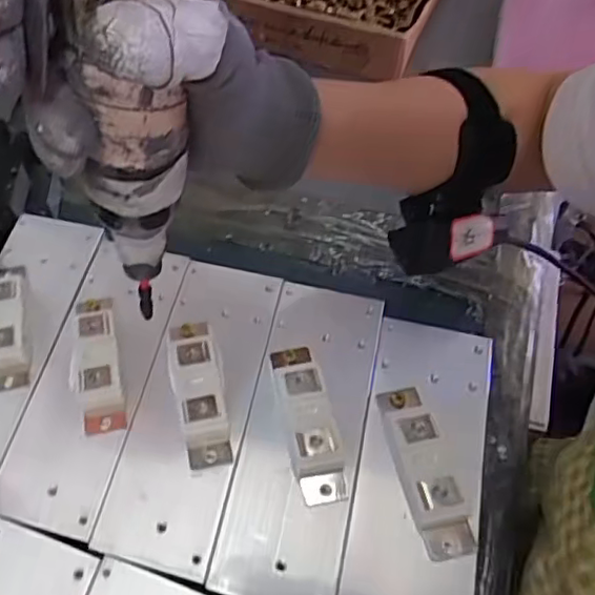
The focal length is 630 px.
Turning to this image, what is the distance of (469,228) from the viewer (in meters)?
0.370

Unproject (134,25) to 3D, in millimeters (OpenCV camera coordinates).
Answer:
(-46, -76, 168)

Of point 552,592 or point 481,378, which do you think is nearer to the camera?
point 552,592

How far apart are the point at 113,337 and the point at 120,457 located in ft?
0.232

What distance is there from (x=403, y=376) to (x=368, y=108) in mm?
163

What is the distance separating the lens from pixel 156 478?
352 mm

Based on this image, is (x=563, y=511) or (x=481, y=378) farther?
(x=481, y=378)

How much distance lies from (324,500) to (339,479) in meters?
0.014

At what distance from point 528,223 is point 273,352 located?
0.235 metres

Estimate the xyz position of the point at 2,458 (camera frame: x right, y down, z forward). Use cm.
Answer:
(-17.1, 9.4, 35.1)

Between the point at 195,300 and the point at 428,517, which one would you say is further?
the point at 195,300

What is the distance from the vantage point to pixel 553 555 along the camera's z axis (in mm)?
288

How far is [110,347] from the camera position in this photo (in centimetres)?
37.2

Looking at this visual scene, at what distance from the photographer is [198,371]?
0.367m

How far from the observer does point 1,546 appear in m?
0.328

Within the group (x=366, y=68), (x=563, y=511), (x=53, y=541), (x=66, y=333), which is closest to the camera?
(x=563, y=511)

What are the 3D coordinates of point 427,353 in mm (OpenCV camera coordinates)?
(76, 33, 396)

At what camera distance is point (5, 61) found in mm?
178

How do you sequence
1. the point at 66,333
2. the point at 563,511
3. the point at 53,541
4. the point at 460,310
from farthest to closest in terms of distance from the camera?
the point at 460,310 → the point at 66,333 → the point at 53,541 → the point at 563,511

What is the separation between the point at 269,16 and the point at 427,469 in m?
0.407

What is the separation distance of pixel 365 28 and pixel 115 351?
1.155 feet

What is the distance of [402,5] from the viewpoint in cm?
56.5

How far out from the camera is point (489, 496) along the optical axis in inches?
15.79
